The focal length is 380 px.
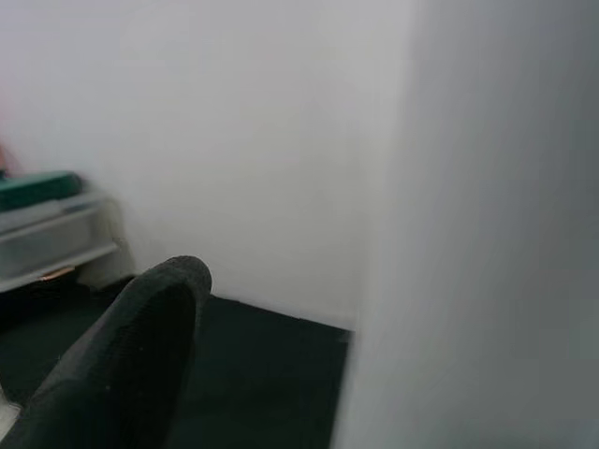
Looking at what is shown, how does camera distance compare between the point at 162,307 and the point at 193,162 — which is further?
the point at 193,162

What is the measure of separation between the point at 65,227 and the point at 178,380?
95.4 centimetres

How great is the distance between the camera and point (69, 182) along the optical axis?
91.4 centimetres

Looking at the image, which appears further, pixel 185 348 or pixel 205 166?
pixel 205 166

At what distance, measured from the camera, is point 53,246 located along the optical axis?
862 millimetres

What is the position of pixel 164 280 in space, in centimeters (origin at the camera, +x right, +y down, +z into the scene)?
(-2.9, 1.1, 7.9)

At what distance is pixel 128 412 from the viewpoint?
64 millimetres

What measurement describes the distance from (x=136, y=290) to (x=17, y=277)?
3.120 ft

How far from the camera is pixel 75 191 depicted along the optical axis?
928 mm

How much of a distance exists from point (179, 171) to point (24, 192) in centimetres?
35.4

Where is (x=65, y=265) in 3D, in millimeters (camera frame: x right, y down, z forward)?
(-548, 91, 873)

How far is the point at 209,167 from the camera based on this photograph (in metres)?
0.779

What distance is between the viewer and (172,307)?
0.078m

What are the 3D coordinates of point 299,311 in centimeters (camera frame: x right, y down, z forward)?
(-0.7, 17.8, 79.2)

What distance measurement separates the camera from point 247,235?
79.5 centimetres

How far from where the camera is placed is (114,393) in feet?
0.205

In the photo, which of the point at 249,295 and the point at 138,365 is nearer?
the point at 138,365

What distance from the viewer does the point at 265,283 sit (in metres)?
0.816

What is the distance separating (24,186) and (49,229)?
0.351ft
